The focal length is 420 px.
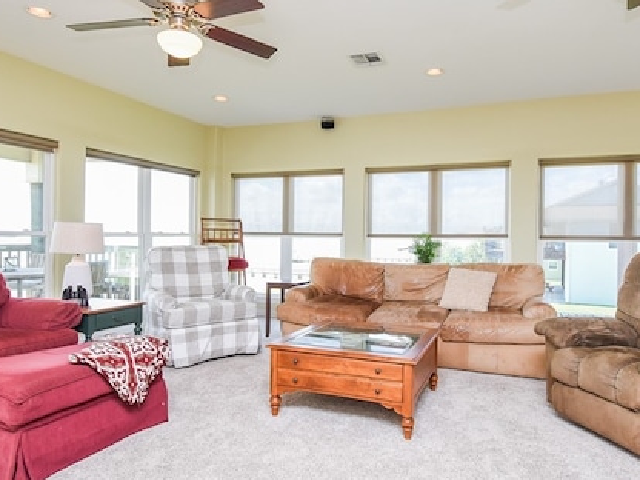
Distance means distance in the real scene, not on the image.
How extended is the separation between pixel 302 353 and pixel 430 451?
89cm

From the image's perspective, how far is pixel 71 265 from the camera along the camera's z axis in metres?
3.62

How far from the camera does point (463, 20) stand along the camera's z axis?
2.84 meters

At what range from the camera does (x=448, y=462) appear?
2.06 meters

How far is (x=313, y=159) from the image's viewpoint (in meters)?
5.59

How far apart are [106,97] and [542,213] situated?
16.1 feet

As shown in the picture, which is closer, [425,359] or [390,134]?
[425,359]

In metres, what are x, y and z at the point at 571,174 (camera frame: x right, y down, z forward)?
(2.80, -0.72, 4.47)

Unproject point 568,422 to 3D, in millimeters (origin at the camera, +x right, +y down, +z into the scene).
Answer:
(1526, 1117, 2456)

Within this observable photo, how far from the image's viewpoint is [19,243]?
3.98 m

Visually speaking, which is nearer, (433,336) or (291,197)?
(433,336)

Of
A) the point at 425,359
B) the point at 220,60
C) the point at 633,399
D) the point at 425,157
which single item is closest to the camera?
the point at 633,399

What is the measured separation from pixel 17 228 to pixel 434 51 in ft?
13.0

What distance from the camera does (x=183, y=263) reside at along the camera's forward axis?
421 centimetres

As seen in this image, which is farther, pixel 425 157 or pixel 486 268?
pixel 425 157

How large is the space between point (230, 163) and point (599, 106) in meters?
4.61

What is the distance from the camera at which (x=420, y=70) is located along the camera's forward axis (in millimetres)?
3765

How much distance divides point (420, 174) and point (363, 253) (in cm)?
123

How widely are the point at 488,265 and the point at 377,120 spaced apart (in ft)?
7.63

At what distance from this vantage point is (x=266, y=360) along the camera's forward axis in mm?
3788

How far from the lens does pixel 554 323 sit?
264 centimetres

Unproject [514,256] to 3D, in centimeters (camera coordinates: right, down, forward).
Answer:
(223, 19, 462)

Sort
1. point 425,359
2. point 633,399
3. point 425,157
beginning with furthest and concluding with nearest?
point 425,157 > point 425,359 > point 633,399
